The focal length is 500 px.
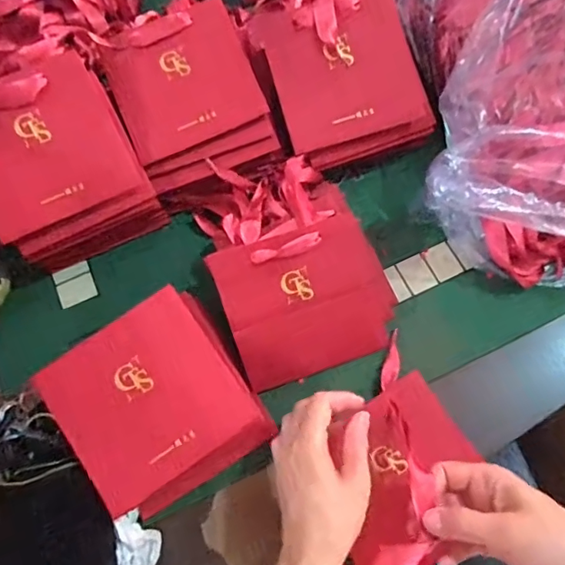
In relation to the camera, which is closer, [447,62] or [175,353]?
[175,353]

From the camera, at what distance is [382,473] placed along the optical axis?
0.44 m

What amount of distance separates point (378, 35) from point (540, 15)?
0.499ft

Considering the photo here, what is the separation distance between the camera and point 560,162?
0.44m

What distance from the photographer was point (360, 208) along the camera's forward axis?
53.0cm

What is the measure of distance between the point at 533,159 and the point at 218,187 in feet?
1.04

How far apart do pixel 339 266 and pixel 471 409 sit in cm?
26.3

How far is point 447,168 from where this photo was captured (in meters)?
0.43

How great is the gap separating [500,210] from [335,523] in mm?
295

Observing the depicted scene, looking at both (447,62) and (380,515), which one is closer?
(380,515)

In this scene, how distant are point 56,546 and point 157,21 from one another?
500mm

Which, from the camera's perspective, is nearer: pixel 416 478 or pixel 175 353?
pixel 416 478

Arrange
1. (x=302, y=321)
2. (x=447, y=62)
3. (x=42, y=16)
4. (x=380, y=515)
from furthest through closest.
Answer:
1. (x=42, y=16)
2. (x=447, y=62)
3. (x=302, y=321)
4. (x=380, y=515)

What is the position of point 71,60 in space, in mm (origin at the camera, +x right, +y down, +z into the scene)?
(-199, -210, 485)

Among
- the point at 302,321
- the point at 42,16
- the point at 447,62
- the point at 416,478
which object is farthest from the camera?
the point at 42,16

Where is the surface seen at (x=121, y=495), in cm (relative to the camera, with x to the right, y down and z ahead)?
(-13.0, 17.3, 41.4)

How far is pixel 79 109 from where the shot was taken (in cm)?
48.6

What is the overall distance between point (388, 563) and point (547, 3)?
0.50 m

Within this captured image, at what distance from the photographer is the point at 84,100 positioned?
48.6 centimetres

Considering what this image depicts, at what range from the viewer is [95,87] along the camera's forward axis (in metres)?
0.49

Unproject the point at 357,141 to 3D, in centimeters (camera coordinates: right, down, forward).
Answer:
(7.8, -14.7, 51.4)

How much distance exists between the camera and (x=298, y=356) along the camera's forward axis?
0.48 metres

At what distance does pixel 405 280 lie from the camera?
51.1cm
